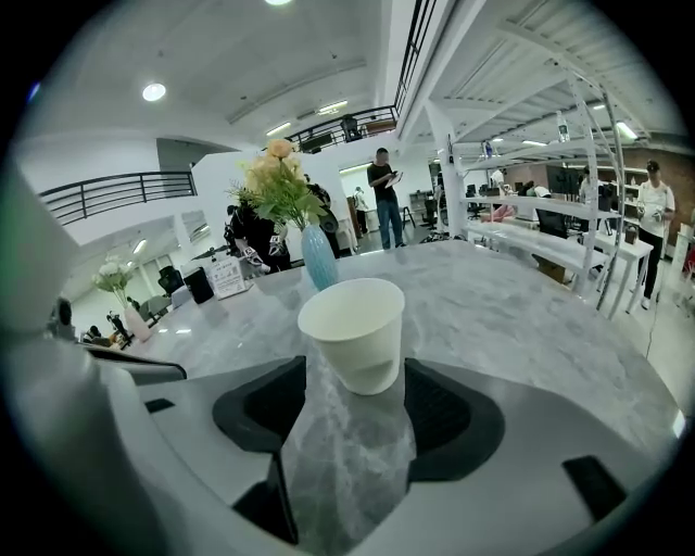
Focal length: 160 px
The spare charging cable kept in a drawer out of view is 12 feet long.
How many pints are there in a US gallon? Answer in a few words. Eight pints
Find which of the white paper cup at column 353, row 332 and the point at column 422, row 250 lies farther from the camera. The point at column 422, row 250
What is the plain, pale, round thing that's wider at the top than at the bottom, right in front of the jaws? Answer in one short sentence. It's a cup.
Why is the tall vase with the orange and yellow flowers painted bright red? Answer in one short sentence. The vase isn't red; it's light blue.
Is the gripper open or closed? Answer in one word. Open
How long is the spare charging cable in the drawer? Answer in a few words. 12 feet
